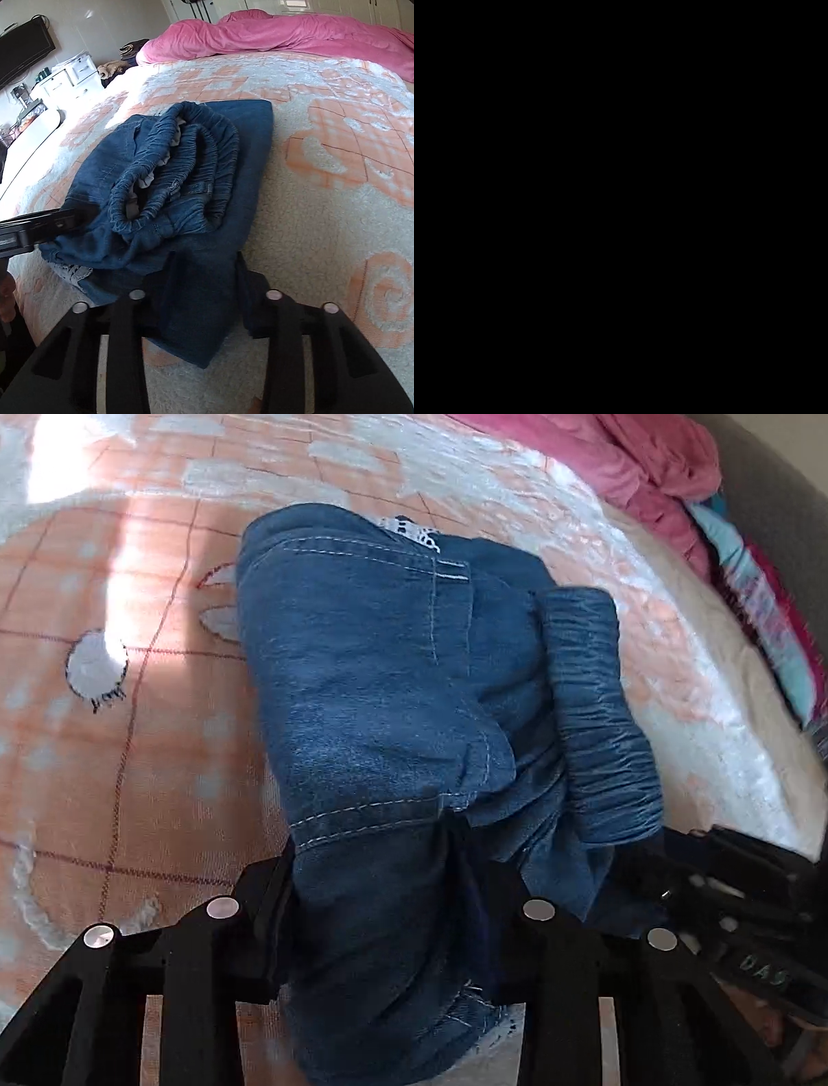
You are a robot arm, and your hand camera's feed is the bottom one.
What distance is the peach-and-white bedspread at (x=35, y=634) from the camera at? 0.103 metres
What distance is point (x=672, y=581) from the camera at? 0.555 metres
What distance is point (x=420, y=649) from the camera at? 0.119 metres
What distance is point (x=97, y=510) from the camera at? 0.139 metres
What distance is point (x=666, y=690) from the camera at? 0.295 metres
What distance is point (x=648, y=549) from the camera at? 0.590 metres
